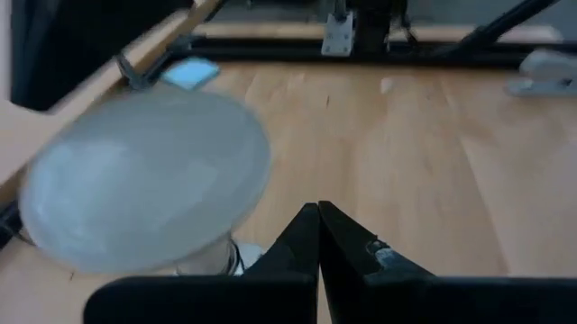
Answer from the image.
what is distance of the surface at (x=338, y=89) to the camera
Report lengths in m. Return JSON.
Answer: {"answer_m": 0.439}
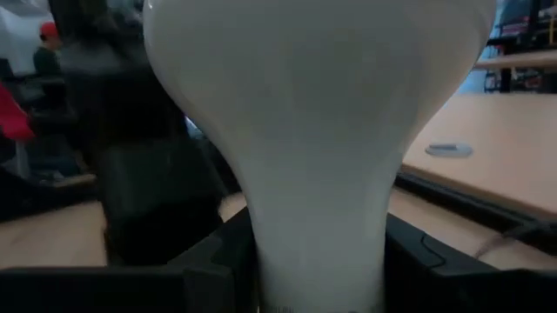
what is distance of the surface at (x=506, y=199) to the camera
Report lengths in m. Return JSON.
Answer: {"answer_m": 0.313}
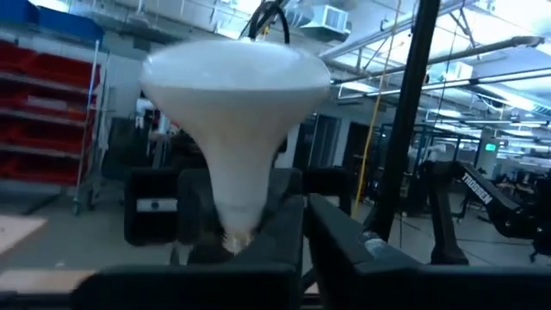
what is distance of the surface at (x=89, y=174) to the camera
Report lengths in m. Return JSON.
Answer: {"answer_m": 2.948}
